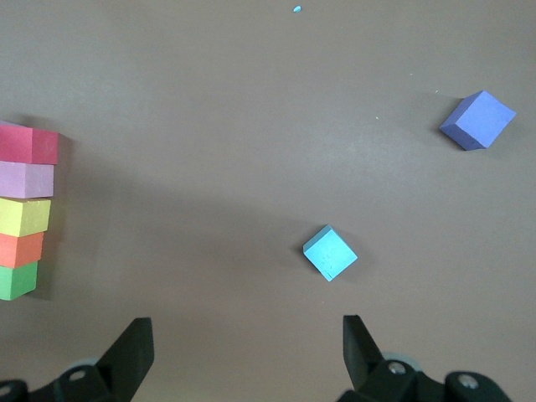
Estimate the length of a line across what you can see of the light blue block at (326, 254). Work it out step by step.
Physical span ≈ 6.0 cm
Endpoints: (314, 265), (343, 240)
Span in pixels = sqrt((343 - 314)^2 + (265 - 240)^2) = 38 px
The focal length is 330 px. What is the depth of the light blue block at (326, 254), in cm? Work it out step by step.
Depth = focal length * physical span / span in pixels = 330 * 6.0 / 38 = 52.1 cm
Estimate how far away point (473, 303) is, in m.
0.545
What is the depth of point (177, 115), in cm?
56.5
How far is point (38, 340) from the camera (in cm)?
62.8
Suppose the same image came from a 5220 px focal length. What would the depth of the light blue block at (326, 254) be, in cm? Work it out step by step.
Depth = focal length * physical span / span in pixels = 5220 * 6.0 / 38 = 824.2 cm
